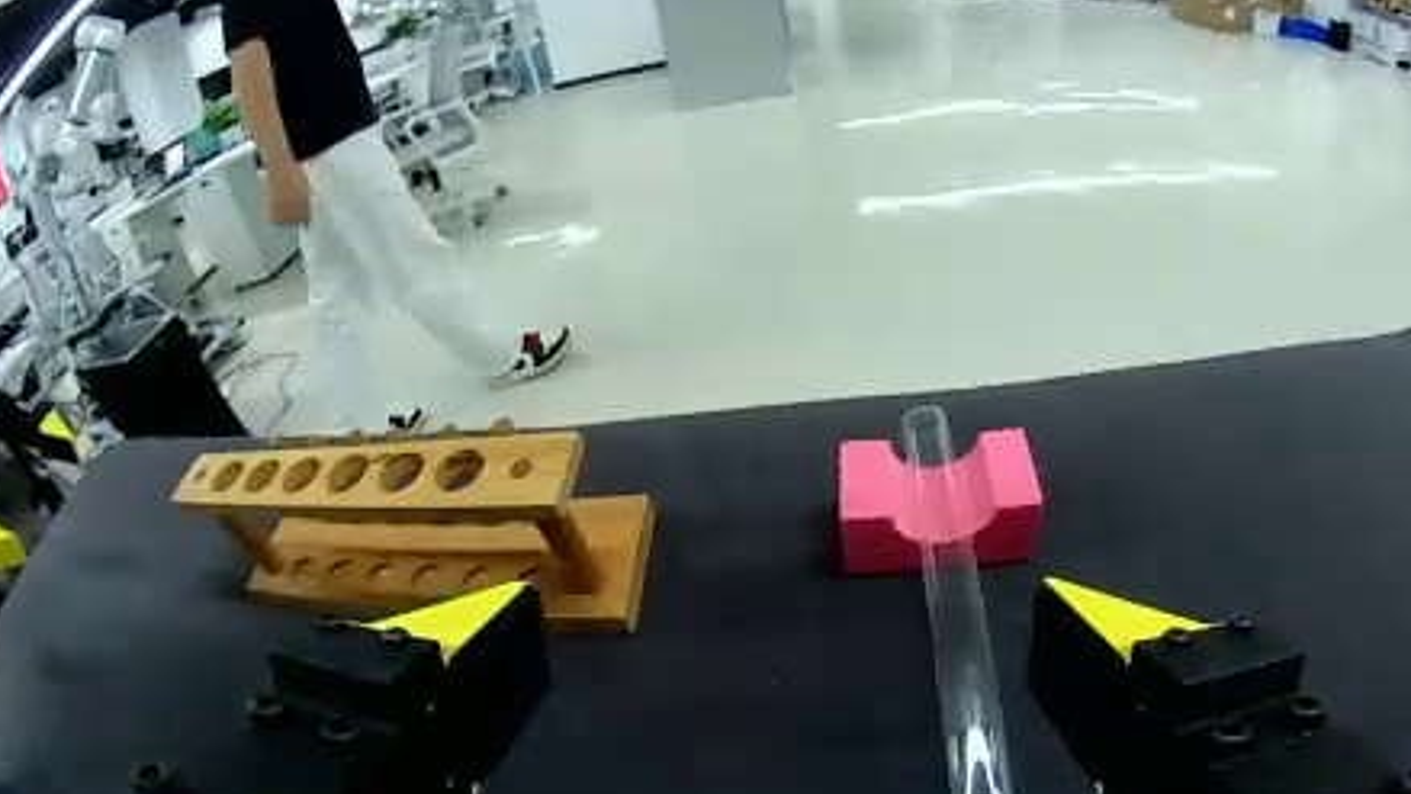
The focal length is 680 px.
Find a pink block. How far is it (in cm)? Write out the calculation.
Position in the image: (994, 503)
Edges: (841, 509), (1040, 493)
Span in the image = sqrt((1040 - 841)**2 + (509 - 493)**2) = 200 px
Physical span ~ 7.7 cm
Depth = focal length * physical span / span in the image = 680 * 7.7 / 200 = 26.2 cm
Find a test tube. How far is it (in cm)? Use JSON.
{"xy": [965, 679], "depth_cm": 22.2}
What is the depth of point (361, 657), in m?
0.06
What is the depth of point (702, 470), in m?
0.33
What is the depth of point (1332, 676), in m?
0.18
